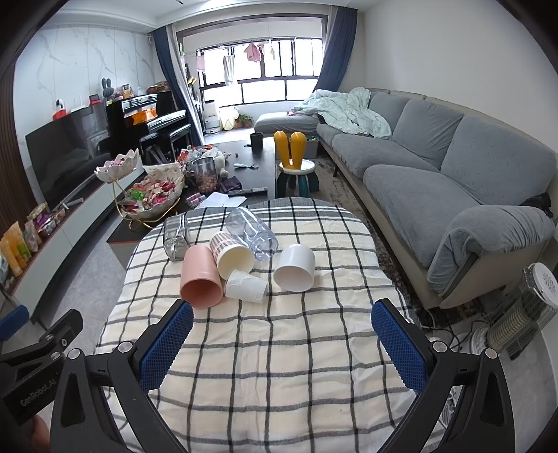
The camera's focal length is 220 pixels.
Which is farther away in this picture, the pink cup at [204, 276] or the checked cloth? pink cup
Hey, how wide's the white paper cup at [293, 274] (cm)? 5.9
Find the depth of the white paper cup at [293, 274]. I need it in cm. 34.1
